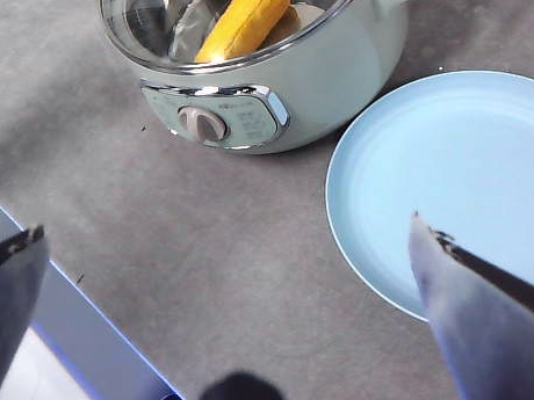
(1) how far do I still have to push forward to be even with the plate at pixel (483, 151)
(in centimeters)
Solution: 25.4 cm
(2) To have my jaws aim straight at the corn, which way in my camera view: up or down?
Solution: up
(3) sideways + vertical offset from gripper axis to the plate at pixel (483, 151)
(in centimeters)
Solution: right 19.1 cm, then down 8.2 cm
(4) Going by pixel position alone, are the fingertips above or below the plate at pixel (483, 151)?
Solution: below
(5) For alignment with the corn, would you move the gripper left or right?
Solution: right
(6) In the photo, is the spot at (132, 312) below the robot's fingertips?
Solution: yes
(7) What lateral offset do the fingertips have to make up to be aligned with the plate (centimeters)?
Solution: right 19.1 cm
